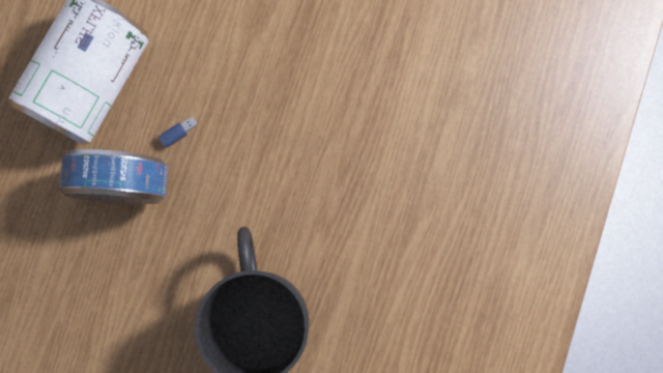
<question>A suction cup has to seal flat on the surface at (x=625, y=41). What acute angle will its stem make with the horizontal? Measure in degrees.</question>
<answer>90</answer>
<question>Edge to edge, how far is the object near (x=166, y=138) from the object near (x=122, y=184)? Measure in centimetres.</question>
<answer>1.8</answer>
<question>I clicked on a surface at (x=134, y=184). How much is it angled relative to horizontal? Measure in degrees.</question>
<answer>35</answer>
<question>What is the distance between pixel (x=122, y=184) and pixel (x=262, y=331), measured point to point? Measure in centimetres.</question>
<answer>17.6</answer>
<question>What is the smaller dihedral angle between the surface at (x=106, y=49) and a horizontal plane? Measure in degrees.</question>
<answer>35</answer>
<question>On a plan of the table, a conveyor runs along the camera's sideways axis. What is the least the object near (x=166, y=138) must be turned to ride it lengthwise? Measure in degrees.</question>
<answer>34</answer>
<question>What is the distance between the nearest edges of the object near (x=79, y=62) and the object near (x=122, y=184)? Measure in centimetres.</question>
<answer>1.0</answer>
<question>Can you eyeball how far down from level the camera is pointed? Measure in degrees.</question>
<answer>84</answer>
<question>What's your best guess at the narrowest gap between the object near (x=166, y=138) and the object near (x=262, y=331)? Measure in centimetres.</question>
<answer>10.5</answer>
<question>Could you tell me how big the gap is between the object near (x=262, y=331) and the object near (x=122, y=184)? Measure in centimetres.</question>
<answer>6.8</answer>
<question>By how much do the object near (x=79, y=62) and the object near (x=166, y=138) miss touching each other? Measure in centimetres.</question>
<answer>4.7</answer>
